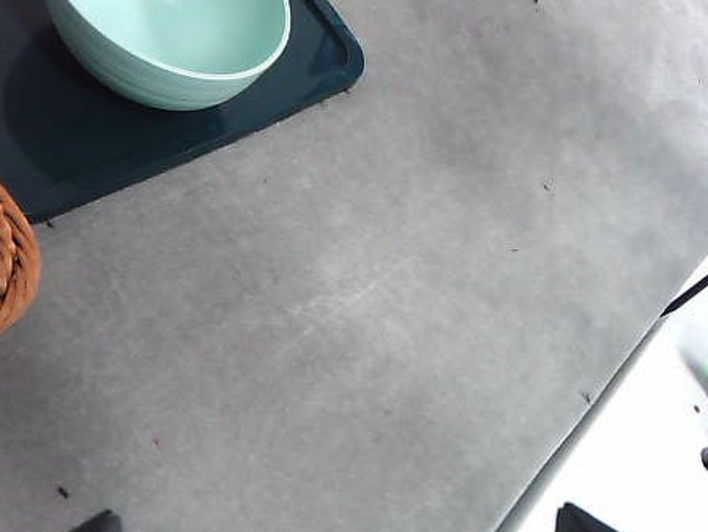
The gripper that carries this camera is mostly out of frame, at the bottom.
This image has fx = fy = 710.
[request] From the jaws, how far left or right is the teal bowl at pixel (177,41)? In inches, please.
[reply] 3.6 inches to the left
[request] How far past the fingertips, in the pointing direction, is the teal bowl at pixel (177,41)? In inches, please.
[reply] ~12.7 inches
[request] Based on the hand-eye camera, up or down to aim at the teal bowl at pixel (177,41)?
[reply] up
